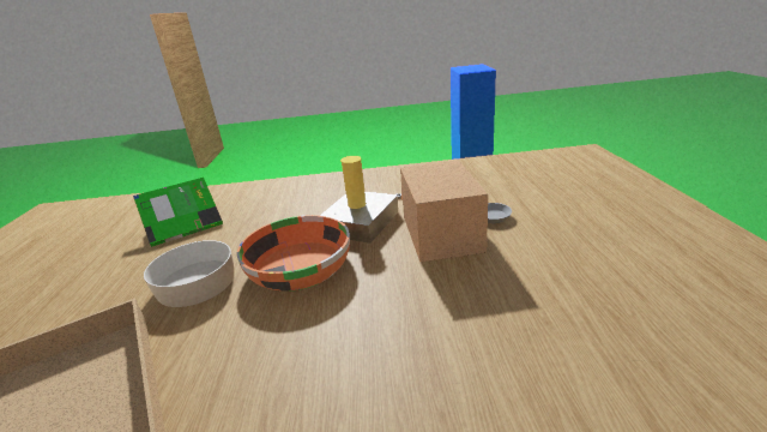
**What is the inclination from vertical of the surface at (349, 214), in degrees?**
89

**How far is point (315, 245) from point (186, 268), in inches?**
6.6

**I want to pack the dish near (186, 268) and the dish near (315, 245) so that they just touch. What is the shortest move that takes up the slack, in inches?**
0.4

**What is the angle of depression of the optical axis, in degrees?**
27

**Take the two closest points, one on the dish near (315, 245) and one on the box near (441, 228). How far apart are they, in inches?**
3.2

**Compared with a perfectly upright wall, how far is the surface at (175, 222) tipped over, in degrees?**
52

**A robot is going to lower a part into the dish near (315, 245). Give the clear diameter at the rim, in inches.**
5.1

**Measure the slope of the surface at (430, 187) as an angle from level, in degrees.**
0

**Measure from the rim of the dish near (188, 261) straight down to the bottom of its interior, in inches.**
1.1

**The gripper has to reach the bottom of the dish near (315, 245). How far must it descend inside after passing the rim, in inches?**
1.3

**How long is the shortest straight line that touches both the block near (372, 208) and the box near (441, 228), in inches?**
0.6

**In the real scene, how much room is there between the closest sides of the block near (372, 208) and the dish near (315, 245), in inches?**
0.4

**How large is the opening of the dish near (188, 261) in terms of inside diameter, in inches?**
3.7

